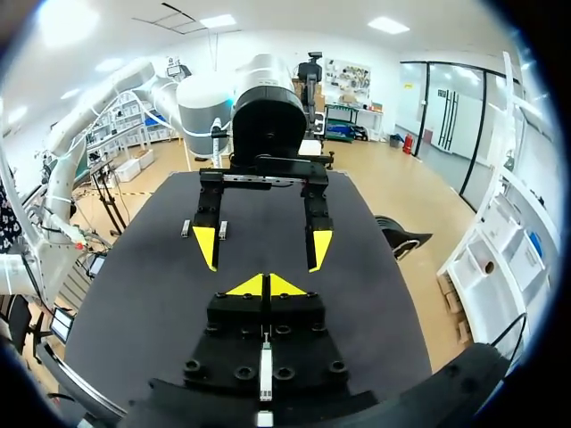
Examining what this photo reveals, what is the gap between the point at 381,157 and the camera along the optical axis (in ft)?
9.664

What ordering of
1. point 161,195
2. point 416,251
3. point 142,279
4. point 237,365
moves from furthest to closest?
point 416,251, point 161,195, point 142,279, point 237,365

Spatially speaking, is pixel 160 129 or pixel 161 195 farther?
pixel 160 129

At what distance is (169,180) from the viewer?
620 millimetres

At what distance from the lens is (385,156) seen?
2.996 m

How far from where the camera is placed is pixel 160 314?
0.801 feet

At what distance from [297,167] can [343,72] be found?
4.354 m

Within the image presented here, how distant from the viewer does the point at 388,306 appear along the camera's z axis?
253 millimetres

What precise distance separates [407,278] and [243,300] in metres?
1.479

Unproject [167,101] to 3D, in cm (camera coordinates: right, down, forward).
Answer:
(-26.9, -27.0, 36.1)

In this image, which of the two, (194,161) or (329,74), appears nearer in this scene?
(194,161)

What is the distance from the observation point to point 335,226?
0.431m

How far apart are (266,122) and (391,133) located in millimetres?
5059

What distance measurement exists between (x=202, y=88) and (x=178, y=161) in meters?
3.004

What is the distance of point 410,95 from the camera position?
9.520 feet

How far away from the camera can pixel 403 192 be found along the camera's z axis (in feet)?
6.604

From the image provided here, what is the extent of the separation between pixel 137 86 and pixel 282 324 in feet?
2.140

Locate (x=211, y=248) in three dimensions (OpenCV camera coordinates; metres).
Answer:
(-0.055, 0.035, 0.157)

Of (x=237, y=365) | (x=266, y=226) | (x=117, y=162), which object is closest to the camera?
(x=237, y=365)

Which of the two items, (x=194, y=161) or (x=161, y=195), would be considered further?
(x=194, y=161)

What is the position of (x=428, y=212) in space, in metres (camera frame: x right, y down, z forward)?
(1.804, 0.050, 1.660)

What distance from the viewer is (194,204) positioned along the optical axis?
0.502 m

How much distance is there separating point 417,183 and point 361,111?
7.377 feet
